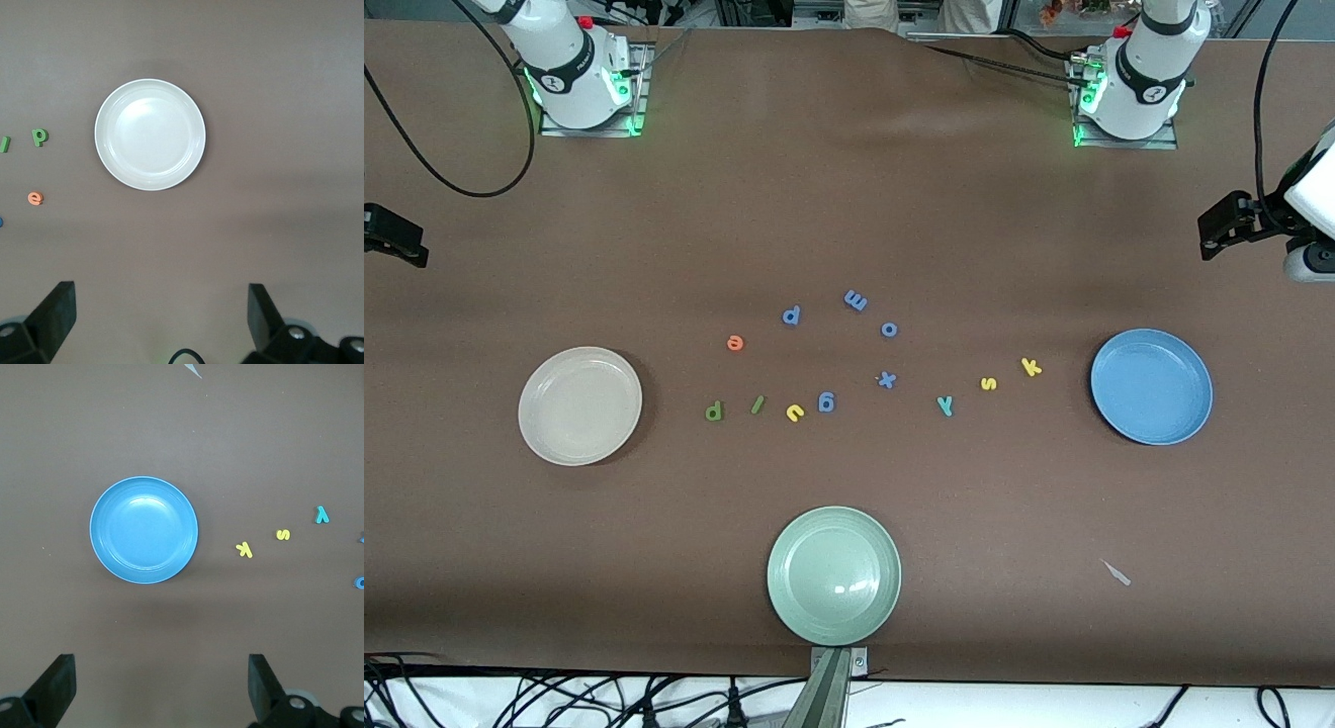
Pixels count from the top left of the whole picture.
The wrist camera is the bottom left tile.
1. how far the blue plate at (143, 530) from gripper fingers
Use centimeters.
40.5
